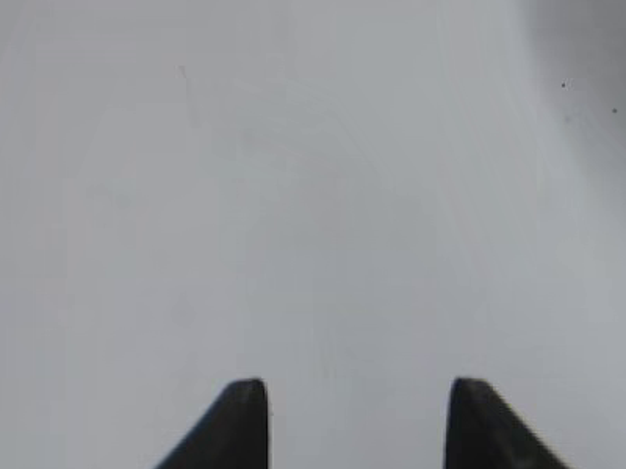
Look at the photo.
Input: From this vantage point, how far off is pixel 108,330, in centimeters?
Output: 36.9 cm.
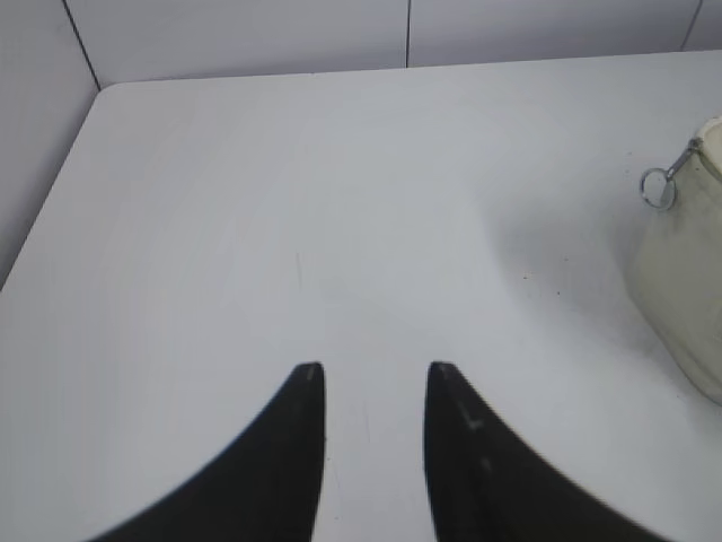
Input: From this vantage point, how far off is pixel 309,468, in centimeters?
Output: 9.6 cm.
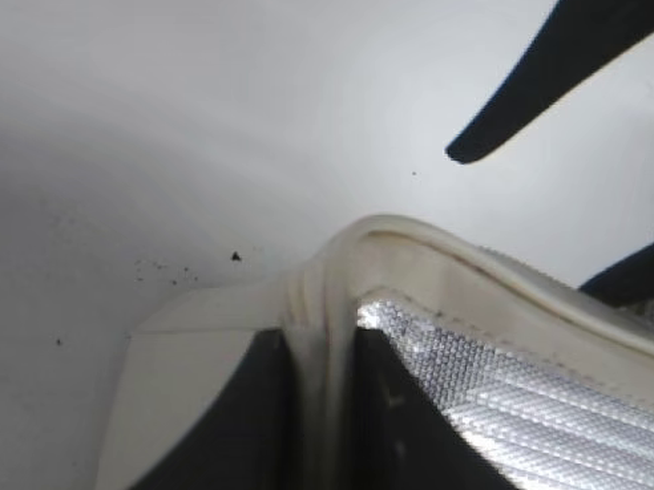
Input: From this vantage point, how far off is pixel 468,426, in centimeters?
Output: 18.4 cm.
